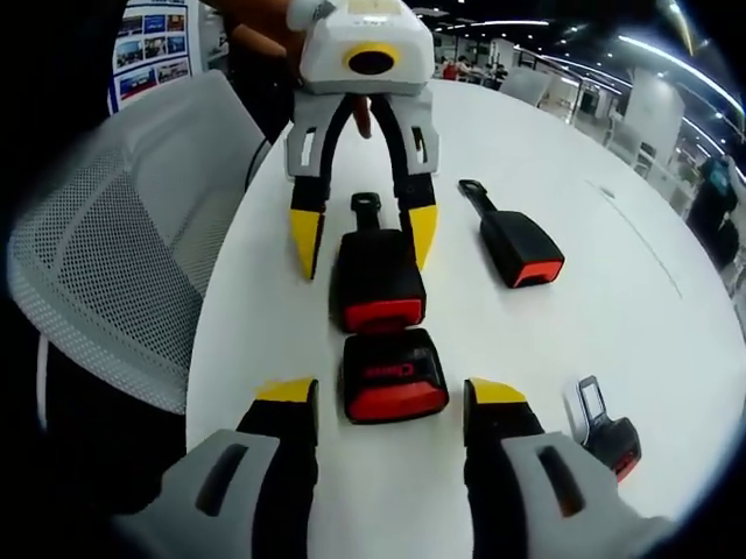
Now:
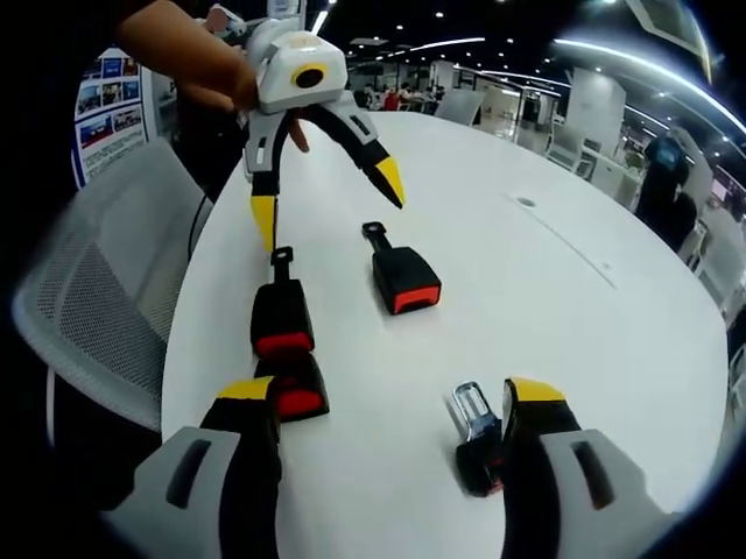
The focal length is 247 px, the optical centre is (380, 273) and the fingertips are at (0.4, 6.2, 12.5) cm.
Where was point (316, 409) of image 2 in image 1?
[434, 405]
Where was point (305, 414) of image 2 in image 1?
[421, 413]
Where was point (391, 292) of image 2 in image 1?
[515, 262]
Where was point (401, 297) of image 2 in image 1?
[526, 269]
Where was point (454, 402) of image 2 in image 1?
[574, 397]
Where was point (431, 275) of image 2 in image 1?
[554, 248]
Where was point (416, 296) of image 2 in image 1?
[539, 270]
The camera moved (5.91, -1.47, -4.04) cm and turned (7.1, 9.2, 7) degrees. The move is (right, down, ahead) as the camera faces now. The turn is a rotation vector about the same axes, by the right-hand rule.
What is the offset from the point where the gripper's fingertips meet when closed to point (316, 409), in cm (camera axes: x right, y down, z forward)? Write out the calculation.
Match in image 1: (434, 405)
Lens distortion: too large to triangulate
Depth: about 14.3 cm
Right of the camera: about -4.3 cm
Down from the camera: about 9.1 cm
From the fingertips = (right, down, depth) - fingertips = (-4.3, 9.1, 14.3) - (0.4, 6.2, 12.5) = (-4.7, 2.9, 1.8) cm
Would the fingertips close on that exact spot? no
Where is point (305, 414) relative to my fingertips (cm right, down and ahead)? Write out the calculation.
Match in image 1: (421, 413)
Lens distortion: too large to triangulate
Depth: about 14.3 cm
Right of the camera: about -5.1 cm
Down from the camera: about 9.6 cm
From the fingertips = (right, down, depth) - fingertips = (-5.1, 9.6, 14.3) - (0.4, 6.2, 12.5) = (-5.5, 3.4, 1.8) cm
Would the fingertips close on that exact spot? no
